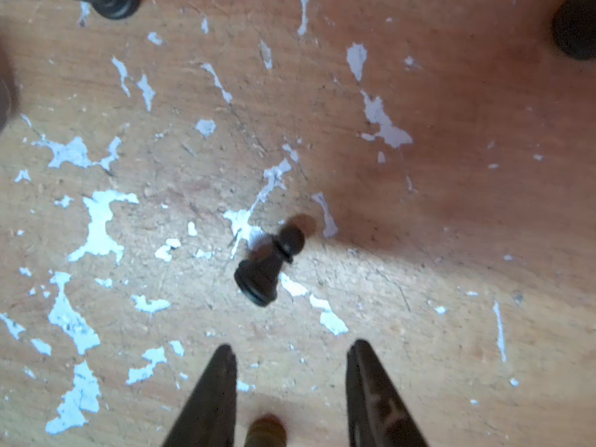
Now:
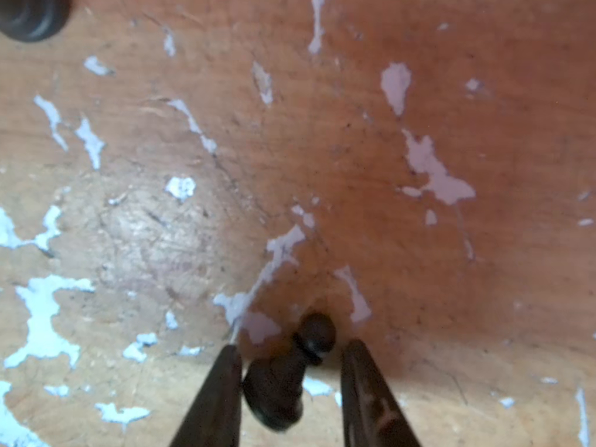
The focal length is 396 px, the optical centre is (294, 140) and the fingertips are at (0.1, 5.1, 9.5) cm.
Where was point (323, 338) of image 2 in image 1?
[295, 243]
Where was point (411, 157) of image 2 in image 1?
[367, 111]
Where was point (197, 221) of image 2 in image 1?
[215, 153]
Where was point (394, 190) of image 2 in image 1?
[355, 135]
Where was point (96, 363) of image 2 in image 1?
[135, 261]
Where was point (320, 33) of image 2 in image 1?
[306, 21]
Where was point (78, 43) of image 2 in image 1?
[144, 22]
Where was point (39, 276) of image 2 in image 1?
[100, 190]
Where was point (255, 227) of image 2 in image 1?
[256, 159]
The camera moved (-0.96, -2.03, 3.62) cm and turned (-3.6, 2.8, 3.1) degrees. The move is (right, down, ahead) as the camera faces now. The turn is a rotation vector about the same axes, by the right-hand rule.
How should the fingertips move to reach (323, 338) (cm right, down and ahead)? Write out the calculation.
Match in image 1: (295, 243)
Lens distortion: small
Without the rotation = (295, 243) rotated by (3.6, -2.8, -3.1) degrees = (281, 217)
Shift in y = 217 - 338 = -121 px
Pixels from centre = 217 - 140 = 77 px
Depth = (focal length · move down - pixels from centre · move ahead) / shift = (396 · (-2.03) - 77 · 3.62) / (-121) = (-803.88 - 278.74) / (-121) = -1082.62 / (-121) = 8.9 cm
Right of the camera ≈ 0.7 cm
Down from the camera ≈ 4.2 cm
Offset = (right, down, depth) - fingertips = (0.7, 4.2, 8.9) - (0.1, 5.1, 9.5) = (0.6, -0.9, -0.6) cm
Would closing now pinch that exact spot? maybe
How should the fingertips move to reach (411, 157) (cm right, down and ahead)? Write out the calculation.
Match in image 1: (367, 111)
Lens distortion: small
Without the rotation = (367, 111) rotated by (3.6, -2.8, -3.1) degrees = (345, 83)
Shift in y = 83 - 157 = -74 px
Pixels from centre = 83 - 140 = -57 px
Depth = (focal length · move down - pixels from centre · move ahead) / shift = (396 · (-2.03) - (-57) · 3.62) / (-74) = (-803.88 - (-206.34)) / (-74) = -597.54 / (-74) = 8.1 cm
Right of the camera = (x - centre x) · depth / focal length = (411 - 294) · 8.1 / 396 = 2.4 cm
Down from the camera = (y - centre y) · depth / focal length = (157 - 140) · 8.1 / 396 = 0.3 cm
Offset = (right, down, depth) - fingertips = (2.4, 0.3, 8.1) - (0.1, 5.1, 9.5) = (2.3, -4.8, -1.4) cm
Would closing now pinch that exact spot? no
